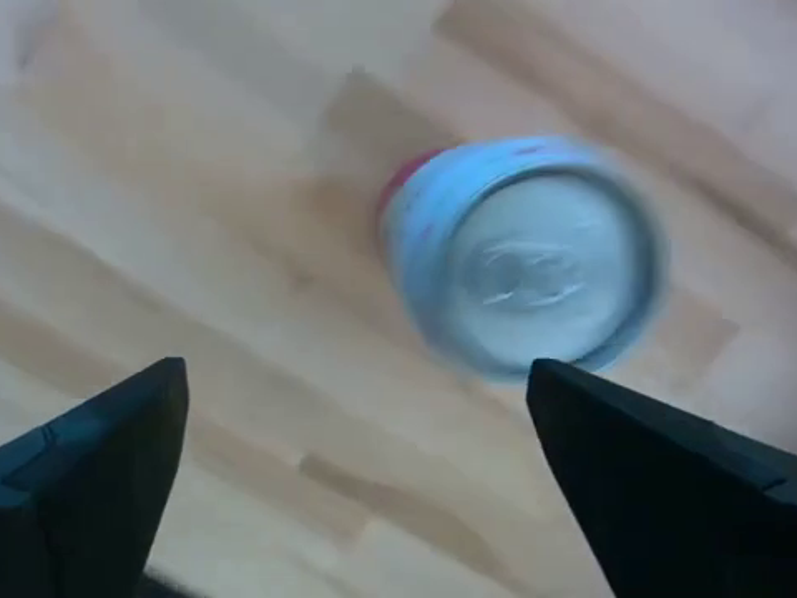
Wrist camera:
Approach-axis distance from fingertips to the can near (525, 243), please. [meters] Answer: 0.027 meters
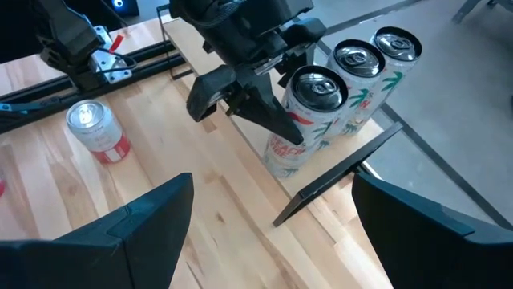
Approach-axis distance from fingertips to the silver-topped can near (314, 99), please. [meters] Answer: 0.142 meters
